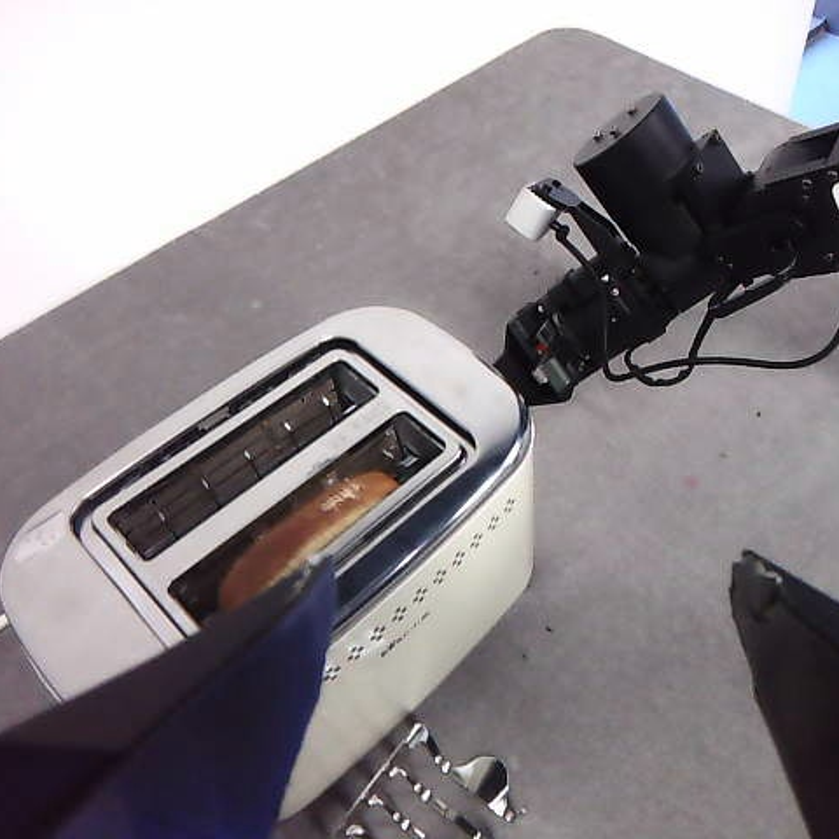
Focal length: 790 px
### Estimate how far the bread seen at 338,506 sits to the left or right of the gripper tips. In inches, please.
About 3.8 in to the left.

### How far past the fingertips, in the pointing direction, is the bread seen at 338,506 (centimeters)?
23.4 cm or so.

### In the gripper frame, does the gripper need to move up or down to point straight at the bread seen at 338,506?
To aim directly at the bread seen at 338,506, the end effector must shift, in its own frame, down.

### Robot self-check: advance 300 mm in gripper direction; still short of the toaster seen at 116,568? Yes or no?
no

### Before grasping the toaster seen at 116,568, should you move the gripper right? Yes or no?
no

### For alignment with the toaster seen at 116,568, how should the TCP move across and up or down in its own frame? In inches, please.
Shift 7.5 in to the left and 4.7 in down.

